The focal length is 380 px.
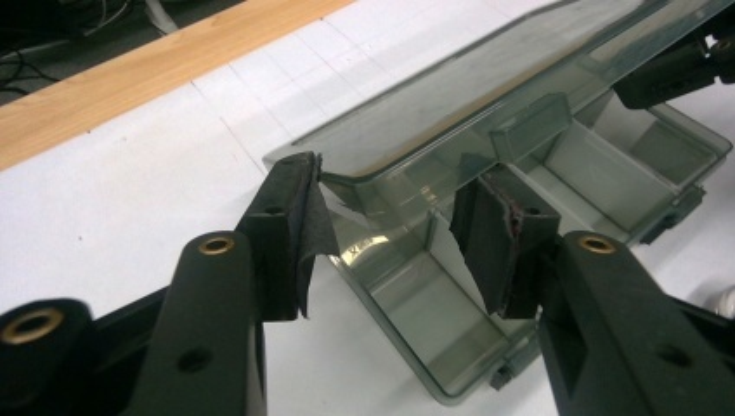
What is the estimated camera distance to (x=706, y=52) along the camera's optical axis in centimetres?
17.8

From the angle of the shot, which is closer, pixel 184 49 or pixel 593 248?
pixel 593 248

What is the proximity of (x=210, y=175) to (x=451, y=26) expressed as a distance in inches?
8.93

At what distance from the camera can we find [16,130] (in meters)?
0.292

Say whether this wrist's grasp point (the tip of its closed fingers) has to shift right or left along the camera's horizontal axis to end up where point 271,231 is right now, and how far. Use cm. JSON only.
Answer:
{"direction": "left", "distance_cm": 2.5}

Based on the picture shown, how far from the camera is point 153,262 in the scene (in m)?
0.215

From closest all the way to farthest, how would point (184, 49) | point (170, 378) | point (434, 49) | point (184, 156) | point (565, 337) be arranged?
point (170, 378)
point (565, 337)
point (184, 156)
point (434, 49)
point (184, 49)

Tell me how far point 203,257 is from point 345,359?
0.132m

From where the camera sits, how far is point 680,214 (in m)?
0.186

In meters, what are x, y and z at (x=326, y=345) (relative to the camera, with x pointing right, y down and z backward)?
(-0.021, 0.069, -0.189)

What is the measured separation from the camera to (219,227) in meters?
0.225

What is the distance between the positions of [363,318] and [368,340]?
0.038ft

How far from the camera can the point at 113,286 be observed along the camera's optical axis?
8.23 inches

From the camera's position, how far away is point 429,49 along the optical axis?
11.81 inches

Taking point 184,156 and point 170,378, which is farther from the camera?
point 184,156

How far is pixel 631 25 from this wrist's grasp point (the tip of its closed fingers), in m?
0.101

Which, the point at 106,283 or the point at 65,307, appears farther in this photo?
the point at 106,283

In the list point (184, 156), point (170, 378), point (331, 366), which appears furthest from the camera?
point (184, 156)

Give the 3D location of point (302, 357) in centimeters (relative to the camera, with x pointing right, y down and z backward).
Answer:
(-3.3, 7.4, -18.7)

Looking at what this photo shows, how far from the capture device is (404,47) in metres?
0.302

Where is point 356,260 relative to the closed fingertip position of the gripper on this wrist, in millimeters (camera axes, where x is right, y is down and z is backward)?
(-11, 32, -92)

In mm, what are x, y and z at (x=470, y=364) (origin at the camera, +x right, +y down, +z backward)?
(49, 76, -181)

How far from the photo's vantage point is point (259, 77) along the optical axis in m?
0.290

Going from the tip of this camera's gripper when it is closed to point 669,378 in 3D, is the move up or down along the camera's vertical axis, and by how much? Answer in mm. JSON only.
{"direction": "down", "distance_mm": 27}

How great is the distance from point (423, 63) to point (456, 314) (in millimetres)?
194

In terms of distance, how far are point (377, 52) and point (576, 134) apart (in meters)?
0.166

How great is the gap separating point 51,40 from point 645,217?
1701 mm
